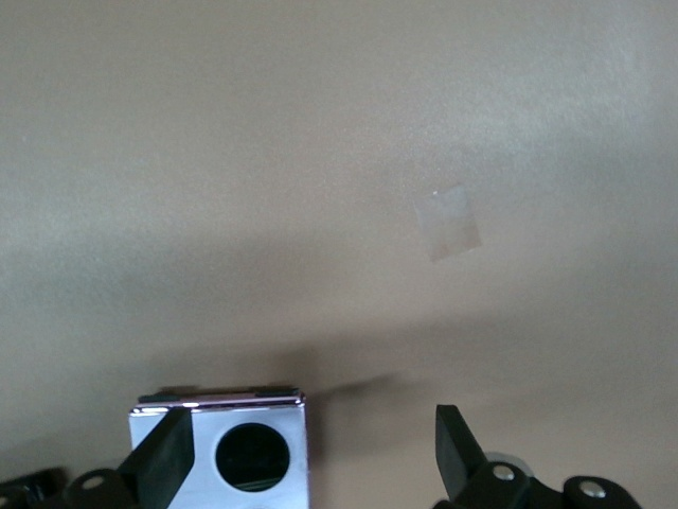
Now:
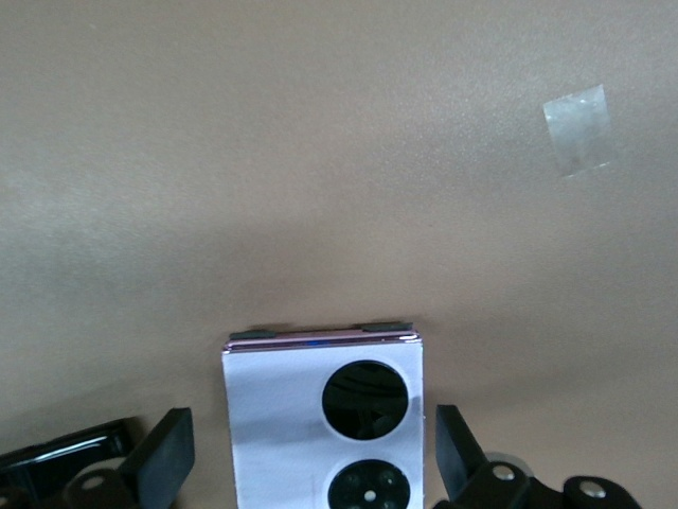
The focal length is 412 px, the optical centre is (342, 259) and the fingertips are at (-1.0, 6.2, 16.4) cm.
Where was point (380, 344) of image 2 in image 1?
[266, 408]
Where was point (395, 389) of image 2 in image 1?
[278, 449]
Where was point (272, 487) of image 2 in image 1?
out of view
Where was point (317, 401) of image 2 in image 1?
[211, 458]
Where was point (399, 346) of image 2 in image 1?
[282, 410]
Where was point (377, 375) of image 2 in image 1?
[261, 437]
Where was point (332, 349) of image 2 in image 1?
[224, 412]
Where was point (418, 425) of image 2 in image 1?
[301, 479]
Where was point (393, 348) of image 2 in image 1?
[277, 412]
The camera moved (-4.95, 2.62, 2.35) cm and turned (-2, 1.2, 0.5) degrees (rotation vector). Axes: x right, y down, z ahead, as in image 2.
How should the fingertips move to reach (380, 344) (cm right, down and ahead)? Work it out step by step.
Match in image 1: (266, 408)
Lens distortion: small
Corrected for the turn = (266, 408) rotated by (2, -1.2, -0.5) degrees = (259, 393)
Shift in x = 259 - 380 = -121 px
Pixels from centre = 259 - 342 = -83 px
Depth = (focal length * move right - pixels from centre * move ahead) / shift = (412 * (-4.95) - (-83) * 2.35) / (-121) = (-2039.4 - (-195.05)) / (-121) = -1844.35 / (-121) = 15.2 cm
Right of the camera = (x - centre x) * depth / focal length = (380 - 342) * 15.2 / 412 = 1.4 cm
Down from the camera = (y - centre y) * depth / focal length = (344 - 259) * 15.2 / 412 = 3.1 cm
Offset = (right, down, depth) - fingertips = (1.4, 3.1, 15.2) - (-1.0, 6.2, 16.4) = (2.4, -3.1, -1.2) cm
Would closing now pinch that exact spot? no
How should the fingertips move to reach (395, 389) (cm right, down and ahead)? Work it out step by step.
Match in image 1: (278, 449)
Lens distortion: small
Corrected for the turn = (278, 449) rotated by (2, -1.2, -0.5) degrees = (272, 433)
Shift in x = 272 - 395 = -123 px
Pixels from centre = 272 - 342 = -70 px
Depth = (focal length * move right - pixels from centre * move ahead) / shift = (412 * (-4.95) - (-70) * 2.35) / (-123) = (-2039.4 - (-164.5)) / (-123) = -1874.9 / (-123) = 15.2 cm
Right of the camera = (x - centre x) * depth / focal length = (395 - 342) * 15.2 / 412 = 2.0 cm
Down from the camera = (y - centre y) * depth / focal length = (389 - 259) * 15.2 / 412 = 4.8 cm
Offset = (right, down, depth) - fingertips = (2.0, 4.8, 15.2) - (-1.0, 6.2, 16.4) = (3.0, -1.4, -1.2) cm
Would closing now pinch that exact spot? maybe
